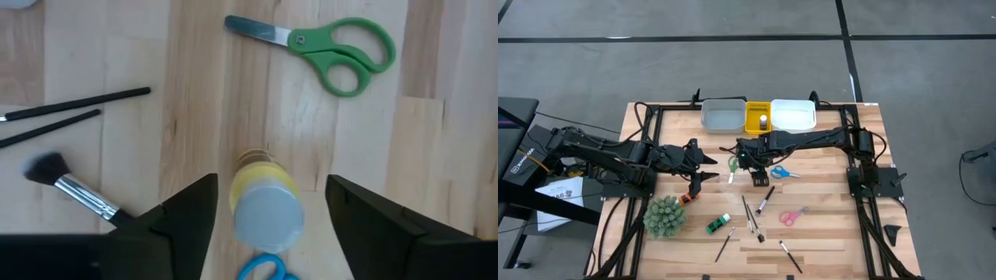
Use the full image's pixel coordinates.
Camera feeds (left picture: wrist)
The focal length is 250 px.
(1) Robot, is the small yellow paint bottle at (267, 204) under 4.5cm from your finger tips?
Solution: yes
